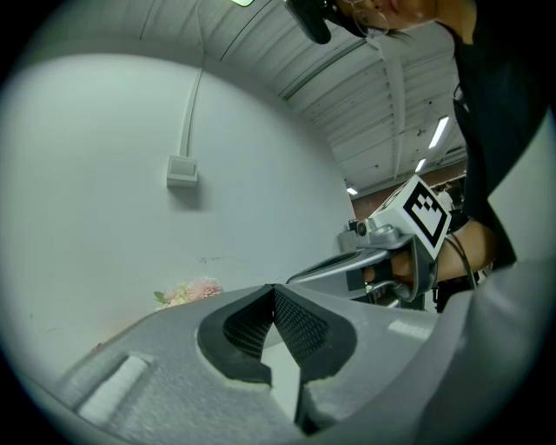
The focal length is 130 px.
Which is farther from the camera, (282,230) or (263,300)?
(282,230)

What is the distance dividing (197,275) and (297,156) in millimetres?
866

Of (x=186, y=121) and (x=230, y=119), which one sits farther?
(x=230, y=119)

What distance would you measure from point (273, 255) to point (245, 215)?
0.187 metres

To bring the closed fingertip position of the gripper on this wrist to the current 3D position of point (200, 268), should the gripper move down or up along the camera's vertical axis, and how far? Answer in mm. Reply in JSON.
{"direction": "down", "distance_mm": 74}

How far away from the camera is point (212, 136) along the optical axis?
434mm

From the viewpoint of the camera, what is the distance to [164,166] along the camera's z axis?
0.986 ft

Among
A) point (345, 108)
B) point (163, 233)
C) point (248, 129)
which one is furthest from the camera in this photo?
point (345, 108)

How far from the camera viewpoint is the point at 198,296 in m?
0.175

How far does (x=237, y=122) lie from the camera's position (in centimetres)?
54.6

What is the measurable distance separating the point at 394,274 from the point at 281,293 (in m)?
0.115

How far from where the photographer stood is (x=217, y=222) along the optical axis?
383 mm

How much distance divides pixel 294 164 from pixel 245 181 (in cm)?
42.2

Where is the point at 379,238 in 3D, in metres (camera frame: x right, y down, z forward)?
(0.102, 0.017, 0.112)

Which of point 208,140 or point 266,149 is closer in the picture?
point 208,140

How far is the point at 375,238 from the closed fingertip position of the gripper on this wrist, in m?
0.102

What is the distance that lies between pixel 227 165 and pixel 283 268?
459 mm

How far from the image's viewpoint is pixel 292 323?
0.077 m

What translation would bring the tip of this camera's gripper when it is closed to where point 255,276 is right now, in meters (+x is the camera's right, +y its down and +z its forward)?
(-0.080, 0.135, 0.313)

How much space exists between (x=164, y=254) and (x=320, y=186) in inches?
38.57

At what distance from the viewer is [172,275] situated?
0.865 ft

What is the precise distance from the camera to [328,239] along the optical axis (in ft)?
2.728

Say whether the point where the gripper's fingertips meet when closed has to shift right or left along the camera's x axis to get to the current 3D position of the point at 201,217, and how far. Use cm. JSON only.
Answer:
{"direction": "left", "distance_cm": 22.8}

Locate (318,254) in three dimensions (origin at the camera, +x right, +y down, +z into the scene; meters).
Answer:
(0.230, 0.185, 0.705)

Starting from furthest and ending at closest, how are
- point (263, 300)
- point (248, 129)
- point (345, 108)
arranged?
point (345, 108) → point (248, 129) → point (263, 300)

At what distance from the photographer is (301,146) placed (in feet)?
3.070

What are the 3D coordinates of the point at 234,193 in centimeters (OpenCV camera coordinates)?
(-14.9, -9.9, 44.9)
